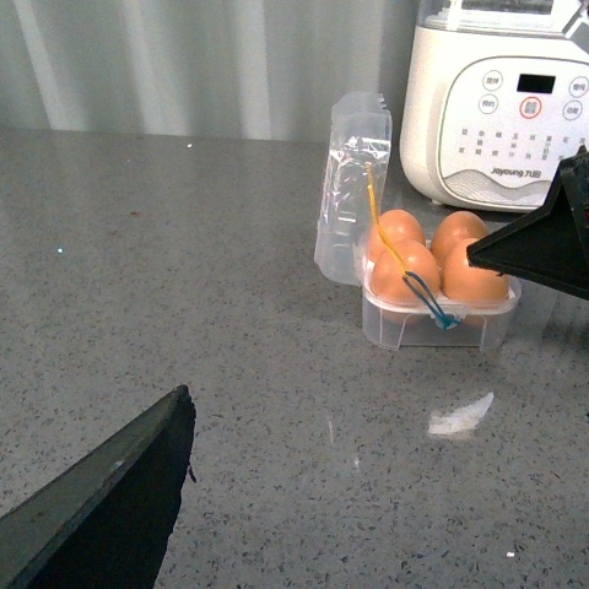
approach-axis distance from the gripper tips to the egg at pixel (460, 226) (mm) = 244
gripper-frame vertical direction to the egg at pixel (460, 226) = down
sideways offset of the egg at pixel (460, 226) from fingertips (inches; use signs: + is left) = -2.7
